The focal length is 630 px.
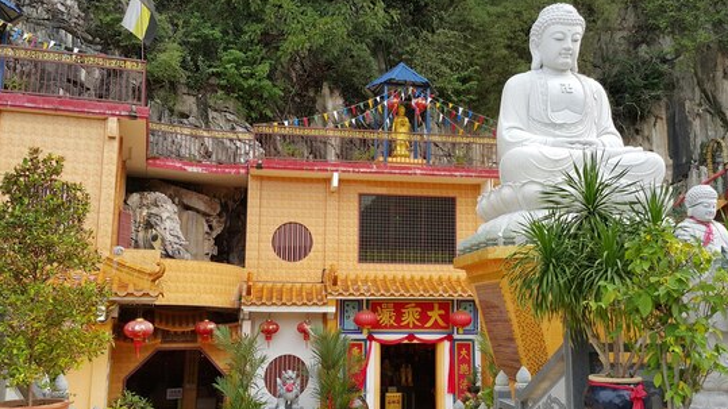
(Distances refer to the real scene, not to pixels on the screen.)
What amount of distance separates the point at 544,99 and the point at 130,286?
7.35m

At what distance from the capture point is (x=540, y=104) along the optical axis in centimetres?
825

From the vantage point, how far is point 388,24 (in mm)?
19298

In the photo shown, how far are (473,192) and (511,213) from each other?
7.55 m

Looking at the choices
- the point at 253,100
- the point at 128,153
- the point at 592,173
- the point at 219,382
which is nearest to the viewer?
the point at 592,173

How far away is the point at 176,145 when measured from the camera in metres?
15.2

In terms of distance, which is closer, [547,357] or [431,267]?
[547,357]

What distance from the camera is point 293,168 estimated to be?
46.1 ft

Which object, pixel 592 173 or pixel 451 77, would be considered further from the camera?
pixel 451 77

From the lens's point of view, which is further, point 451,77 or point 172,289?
point 451,77

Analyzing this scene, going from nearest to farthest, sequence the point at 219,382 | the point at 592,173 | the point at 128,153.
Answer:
the point at 592,173, the point at 219,382, the point at 128,153

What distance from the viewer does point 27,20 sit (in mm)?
17398

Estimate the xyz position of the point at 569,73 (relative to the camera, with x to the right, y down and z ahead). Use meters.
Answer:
(2.79, -1.78, 8.52)

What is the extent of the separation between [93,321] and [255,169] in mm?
8538

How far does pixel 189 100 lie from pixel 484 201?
39.1 ft

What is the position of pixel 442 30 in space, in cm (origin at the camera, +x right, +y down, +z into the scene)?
(236, -524, 1893)

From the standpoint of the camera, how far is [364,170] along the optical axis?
14.2 metres

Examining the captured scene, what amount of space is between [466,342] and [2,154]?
977 cm

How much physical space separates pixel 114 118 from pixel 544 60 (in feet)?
24.9

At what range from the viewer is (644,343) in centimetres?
511

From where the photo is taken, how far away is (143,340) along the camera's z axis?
12240mm

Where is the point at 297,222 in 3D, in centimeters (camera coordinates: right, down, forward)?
(-150, 40, 1441)

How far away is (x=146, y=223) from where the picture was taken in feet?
47.7
